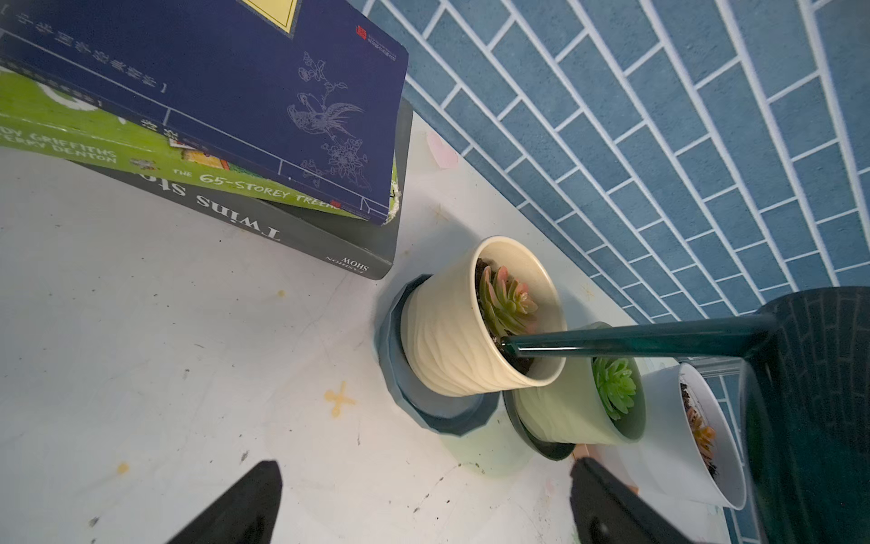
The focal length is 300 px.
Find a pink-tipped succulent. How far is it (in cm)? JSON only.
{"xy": [509, 307], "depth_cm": 21.9}
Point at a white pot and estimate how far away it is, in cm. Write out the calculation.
Location: (663, 461)
Opposite edges: (678, 498), (701, 377)
Size in the image = sqrt((701 - 678)^2 + (498 - 377)^2) = 123 px
Actual size: about 12.4 cm
Depth = focal length * actual size / size in the image = 300 * 12.4 / 123 = 30.2 cm
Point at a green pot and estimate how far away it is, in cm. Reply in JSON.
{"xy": [560, 410], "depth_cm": 27.2}
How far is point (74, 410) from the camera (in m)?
0.146
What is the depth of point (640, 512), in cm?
6.2
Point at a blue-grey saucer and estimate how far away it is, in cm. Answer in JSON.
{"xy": [442, 414], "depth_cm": 26.1}
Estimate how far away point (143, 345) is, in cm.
16.7
